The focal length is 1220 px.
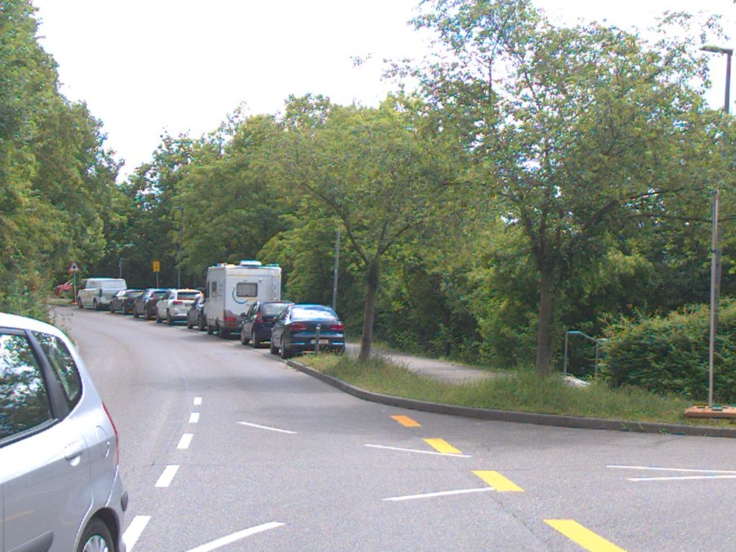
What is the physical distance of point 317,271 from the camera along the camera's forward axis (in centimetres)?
5637

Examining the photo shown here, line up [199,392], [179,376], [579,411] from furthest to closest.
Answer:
1. [179,376]
2. [199,392]
3. [579,411]

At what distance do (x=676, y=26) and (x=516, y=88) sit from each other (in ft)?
8.21

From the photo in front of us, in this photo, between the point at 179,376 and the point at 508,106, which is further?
the point at 179,376

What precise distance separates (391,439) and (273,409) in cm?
436

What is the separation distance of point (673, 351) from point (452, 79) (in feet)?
20.8

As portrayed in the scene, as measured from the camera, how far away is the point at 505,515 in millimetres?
9440

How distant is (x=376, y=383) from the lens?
21.5 meters

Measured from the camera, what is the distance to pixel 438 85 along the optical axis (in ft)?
63.9

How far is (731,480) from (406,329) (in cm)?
3388

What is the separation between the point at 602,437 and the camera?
15647mm

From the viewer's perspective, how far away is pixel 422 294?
133 feet

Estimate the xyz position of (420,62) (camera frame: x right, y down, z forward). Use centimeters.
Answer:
(86, -333, 2011)

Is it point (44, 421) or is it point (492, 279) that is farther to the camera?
point (492, 279)

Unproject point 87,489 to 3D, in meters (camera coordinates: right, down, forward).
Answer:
(-1.24, 0.90, 5.40)

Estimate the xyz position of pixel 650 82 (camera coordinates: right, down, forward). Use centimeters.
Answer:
(440, -287, 1916)

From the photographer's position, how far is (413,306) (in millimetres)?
43733

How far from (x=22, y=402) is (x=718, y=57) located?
558 inches

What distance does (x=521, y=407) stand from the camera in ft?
58.5

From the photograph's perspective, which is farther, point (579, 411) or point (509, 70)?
point (509, 70)

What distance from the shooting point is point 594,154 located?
17.9 m

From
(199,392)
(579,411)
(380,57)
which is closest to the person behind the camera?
(579,411)

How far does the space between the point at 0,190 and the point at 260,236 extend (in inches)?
1927
